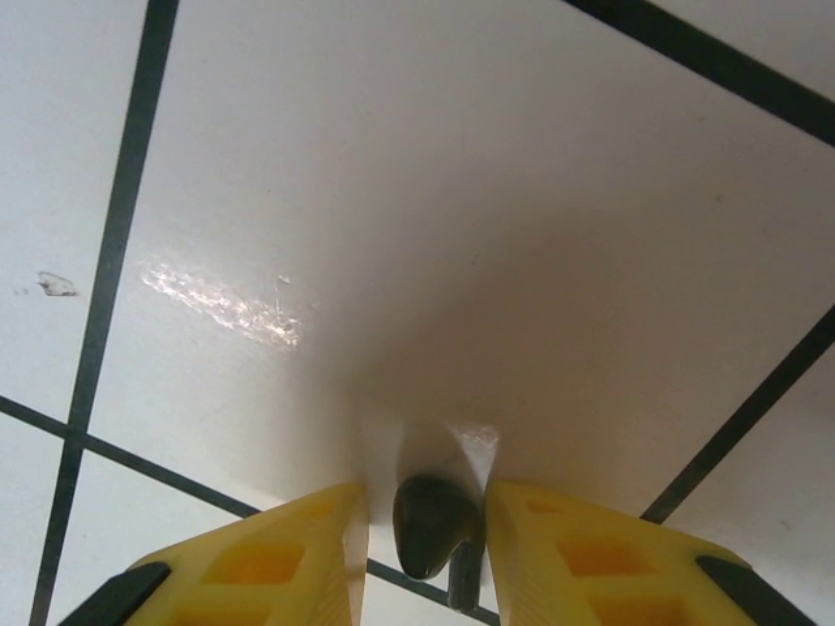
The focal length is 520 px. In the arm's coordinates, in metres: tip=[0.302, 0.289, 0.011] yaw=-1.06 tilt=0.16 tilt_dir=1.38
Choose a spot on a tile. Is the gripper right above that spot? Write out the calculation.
Tile: at (68, 51)
Where the gripper would land: (428, 508)
Error right in the image ≈ -0.046 m
Error up in the image ≈ 0.075 m
Image right, in the arm's axes = (cos(yaw), sin(yaw)) = (cos(-1.06), sin(-1.06)) = (0.489, -0.872)
Image up, in the arm's axes = (-sin(yaw), cos(yaw)) = (0.872, 0.489)
Move = error right × image right + error up × image up = -0.046 × (0.489, -0.872) + 0.075 × (0.872, 0.489) = (0.043, 0.077) m
Goal = tip + move = (0.302, 0.289) + (0.043, 0.077) = (0.345, 0.366) m
Length of the move = √(0.043² + 0.077²) = 0.088 m
Lined up (within 0.02 m)? 0.088 ≥ 0.02, so no
